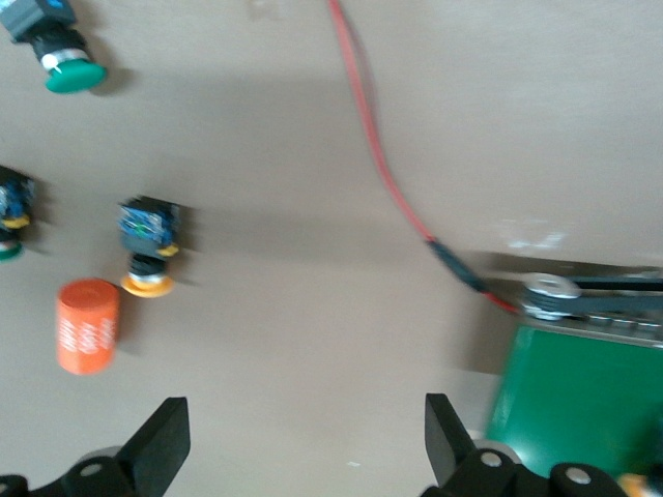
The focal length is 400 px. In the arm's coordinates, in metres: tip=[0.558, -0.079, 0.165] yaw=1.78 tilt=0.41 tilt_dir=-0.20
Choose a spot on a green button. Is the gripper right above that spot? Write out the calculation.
Green button: at (79, 75)
Where the gripper would land: (358, 234)
Error right in the image ≈ -0.188 m
Error up in the image ≈ 0.120 m
Image right, in the arm's axes = (cos(yaw), sin(yaw)) = (cos(1.78), sin(1.78)) = (-0.208, 0.978)
Image up, in the arm's axes = (-sin(yaw), cos(yaw)) = (-0.978, -0.208)
Move = error right × image right + error up × image up = -0.188 × (-0.208, 0.978) + 0.120 × (-0.978, -0.208) = (-0.078, -0.209) m
Goal = tip + move = (0.558, -0.079) + (-0.078, -0.209) = (0.480, -0.288) m
Length of the move = √((-0.078)² + (-0.209)²) = 0.223 m
Lined up (within 0.02 m)? 0.223 ≥ 0.02, so no
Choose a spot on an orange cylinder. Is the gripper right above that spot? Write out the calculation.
Orange cylinder: at (88, 302)
Where the gripper would land: (358, 234)
Error right in the image ≈ -0.237 m
Error up in the image ≈ -0.065 m
Image right, in the arm's axes = (cos(yaw), sin(yaw)) = (cos(1.78), sin(1.78)) = (-0.208, 0.978)
Image up, in the arm's axes = (-sin(yaw), cos(yaw)) = (-0.978, -0.208)
Move = error right × image right + error up × image up = -0.237 × (-0.208, 0.978) + (-0.065) × (-0.978, -0.208) = (0.113, -0.218) m
Goal = tip + move = (0.558, -0.079) + (0.113, -0.218) = (0.671, -0.297) m
Length of the move = √(0.113² + (-0.218)²) = 0.246 m
Lined up (within 0.02 m)? 0.246 ≥ 0.02, so no
